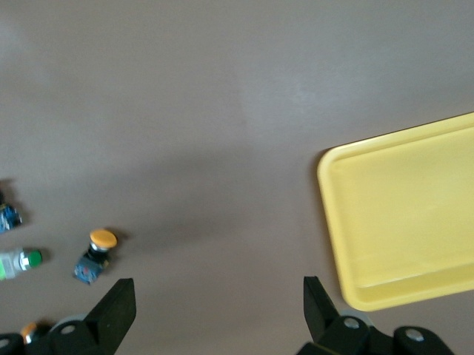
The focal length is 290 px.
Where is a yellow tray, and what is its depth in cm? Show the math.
Location: (397, 190)
Endpoints: (393, 133), (428, 298)
Apparent size = √((428 - 393)² + (298 - 133)²) = 169 px
Physical size ≈ 26.2 cm
Distance = focal length · physical size / apparent size = 290 · 26.2 / 169 = 45.0 cm
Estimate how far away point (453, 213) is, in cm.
44.6
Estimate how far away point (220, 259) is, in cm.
46.5
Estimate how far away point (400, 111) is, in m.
0.422
